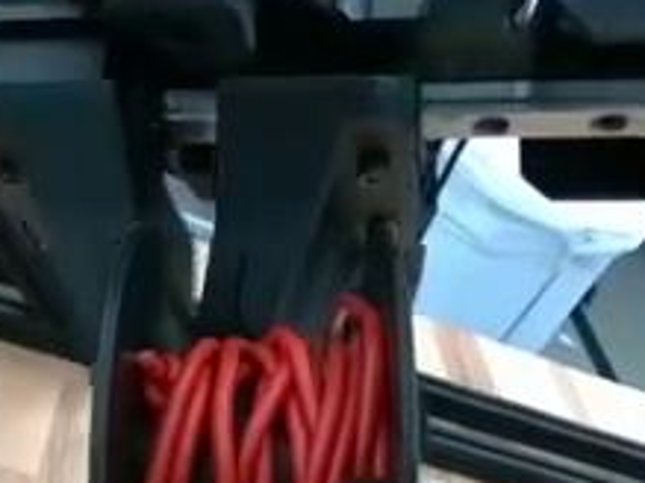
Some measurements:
So how far is the surface at (502, 440) from the surface at (552, 396)? Roughly is fine. Answer: 5 in
Compared with the surface at (587, 284), is the surface at (552, 396) closer to the camera? (Y/N) Answer: Y
Camera-to-surface at (502, 440) range? Roughly is fine. Answer: 25 in
Where along the depth axis is the surface at (619, 422), counting from the camera? Roughly is fine. Answer: 29 in
